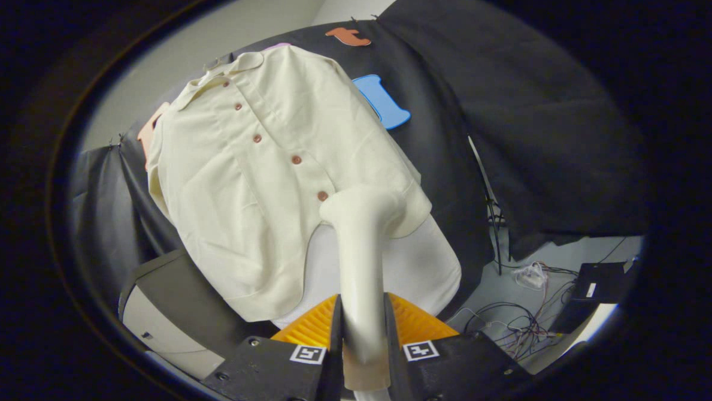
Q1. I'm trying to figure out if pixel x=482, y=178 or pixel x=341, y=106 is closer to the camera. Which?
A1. pixel x=341, y=106

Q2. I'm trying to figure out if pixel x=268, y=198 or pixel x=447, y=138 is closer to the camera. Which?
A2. pixel x=268, y=198

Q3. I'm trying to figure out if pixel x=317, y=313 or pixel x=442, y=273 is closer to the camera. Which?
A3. pixel x=317, y=313

